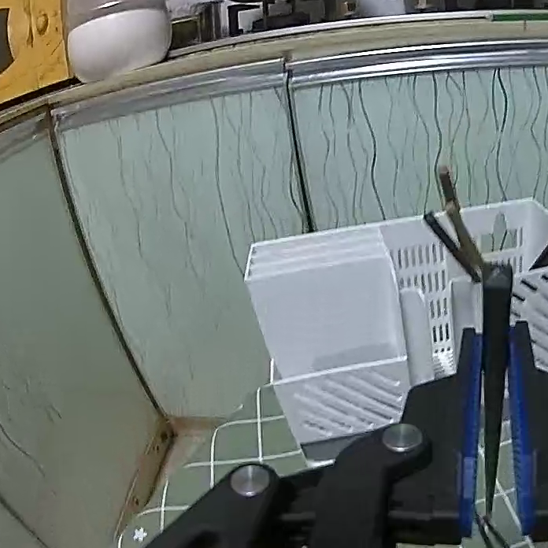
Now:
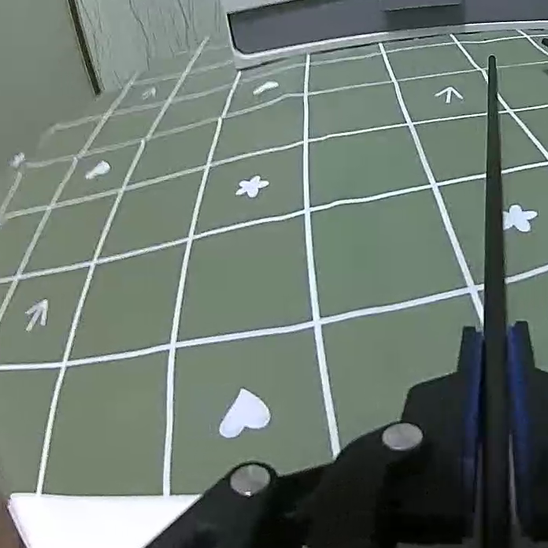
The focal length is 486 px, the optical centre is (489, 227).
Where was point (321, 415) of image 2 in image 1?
out of view
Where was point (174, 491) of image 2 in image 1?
out of view
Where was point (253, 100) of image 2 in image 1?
hidden
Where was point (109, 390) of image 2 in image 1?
out of view
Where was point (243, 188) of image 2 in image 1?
out of view
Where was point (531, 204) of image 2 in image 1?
out of view
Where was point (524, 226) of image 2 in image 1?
out of view
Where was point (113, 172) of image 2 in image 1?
out of view
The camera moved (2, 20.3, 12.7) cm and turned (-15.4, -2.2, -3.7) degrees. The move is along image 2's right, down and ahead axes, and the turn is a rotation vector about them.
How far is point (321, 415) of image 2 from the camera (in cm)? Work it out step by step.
Match in image 1: out of view, so can't triangulate
Estimated depth ≈ 11.4 cm
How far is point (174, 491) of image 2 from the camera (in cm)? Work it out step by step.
Match in image 1: out of view, so can't triangulate
Estimated depth ≈ 9.0 cm
